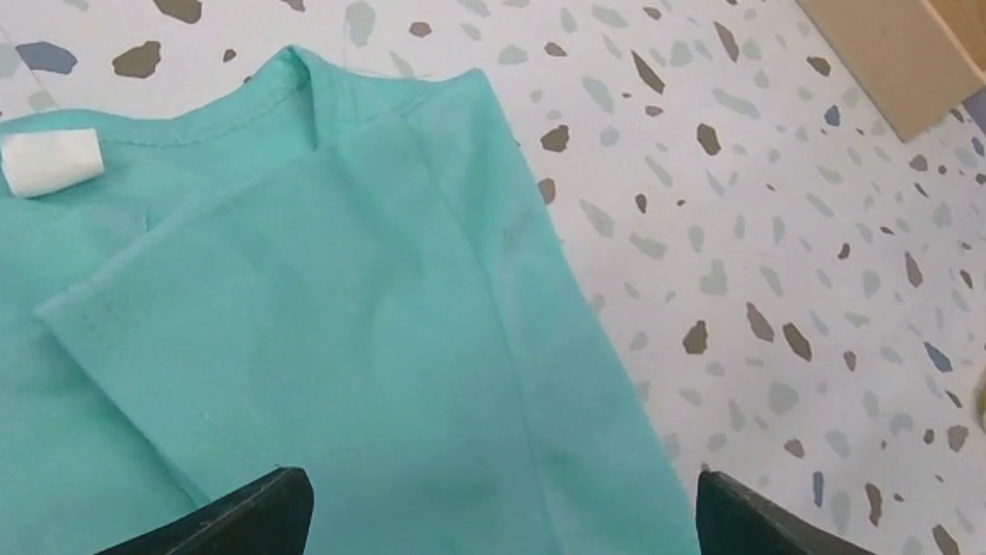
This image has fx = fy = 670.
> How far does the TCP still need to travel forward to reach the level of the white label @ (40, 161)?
96 mm
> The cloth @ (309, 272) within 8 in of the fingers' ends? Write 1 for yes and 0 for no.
1
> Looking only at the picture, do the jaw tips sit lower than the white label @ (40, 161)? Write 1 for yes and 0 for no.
1
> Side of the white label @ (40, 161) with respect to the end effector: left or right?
left
